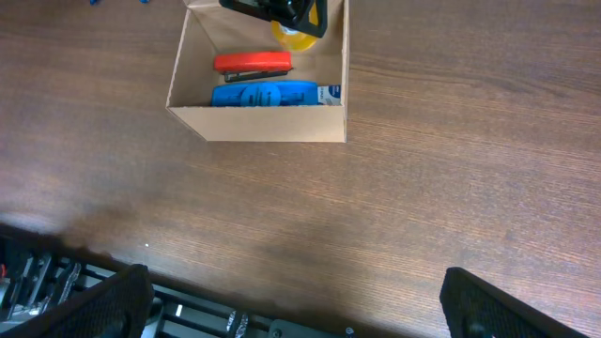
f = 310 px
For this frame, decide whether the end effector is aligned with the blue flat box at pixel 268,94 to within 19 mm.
No
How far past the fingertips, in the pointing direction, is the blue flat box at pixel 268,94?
12.9 in
